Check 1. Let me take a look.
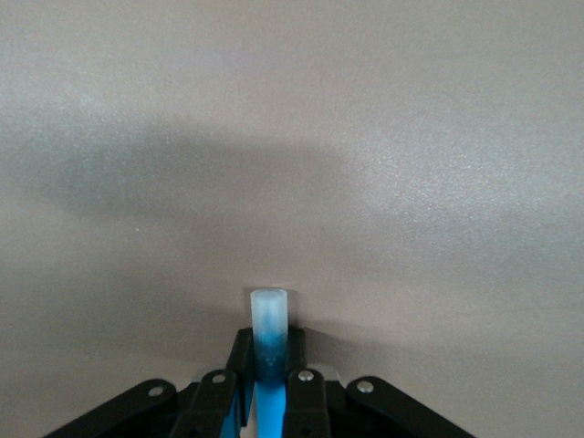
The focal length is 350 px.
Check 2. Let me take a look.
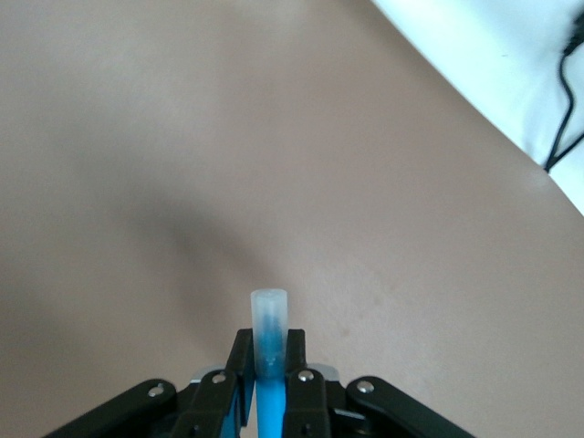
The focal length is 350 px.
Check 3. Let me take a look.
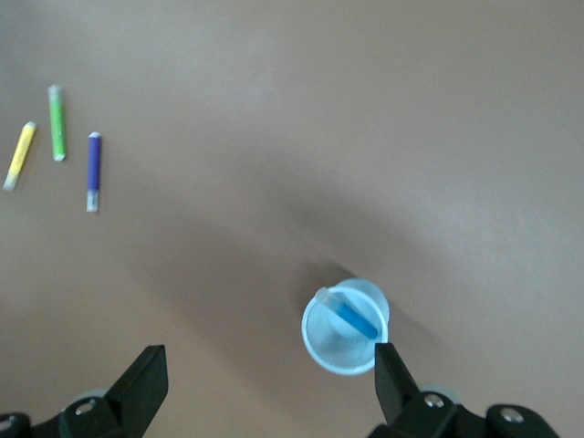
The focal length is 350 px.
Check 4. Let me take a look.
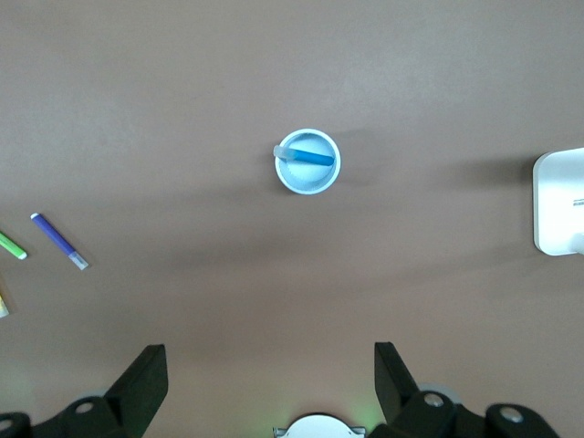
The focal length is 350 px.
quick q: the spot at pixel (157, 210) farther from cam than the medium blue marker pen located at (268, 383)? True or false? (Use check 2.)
true

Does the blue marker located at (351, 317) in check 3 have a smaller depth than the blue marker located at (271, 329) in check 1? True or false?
false

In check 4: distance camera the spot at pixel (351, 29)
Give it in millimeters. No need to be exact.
526

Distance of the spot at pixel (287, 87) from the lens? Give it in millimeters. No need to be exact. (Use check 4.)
555

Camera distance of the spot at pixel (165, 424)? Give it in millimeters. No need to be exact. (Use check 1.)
105

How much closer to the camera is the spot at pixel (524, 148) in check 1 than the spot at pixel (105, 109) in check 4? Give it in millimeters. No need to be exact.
444

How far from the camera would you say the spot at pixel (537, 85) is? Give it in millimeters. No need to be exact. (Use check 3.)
387

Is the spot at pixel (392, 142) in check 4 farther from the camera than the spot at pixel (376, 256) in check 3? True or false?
true

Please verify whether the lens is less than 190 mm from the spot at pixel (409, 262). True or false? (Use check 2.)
false

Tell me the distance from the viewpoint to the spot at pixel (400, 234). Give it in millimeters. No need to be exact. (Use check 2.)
375

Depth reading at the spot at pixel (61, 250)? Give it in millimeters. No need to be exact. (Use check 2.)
361

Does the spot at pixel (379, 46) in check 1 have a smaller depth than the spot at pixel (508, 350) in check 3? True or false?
true

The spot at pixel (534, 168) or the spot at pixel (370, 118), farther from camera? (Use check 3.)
spot at pixel (370, 118)

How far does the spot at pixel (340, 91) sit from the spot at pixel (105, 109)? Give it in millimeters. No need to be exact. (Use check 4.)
392

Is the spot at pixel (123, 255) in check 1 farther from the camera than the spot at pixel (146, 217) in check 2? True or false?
false

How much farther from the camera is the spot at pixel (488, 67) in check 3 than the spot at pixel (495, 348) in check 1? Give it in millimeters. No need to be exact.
248

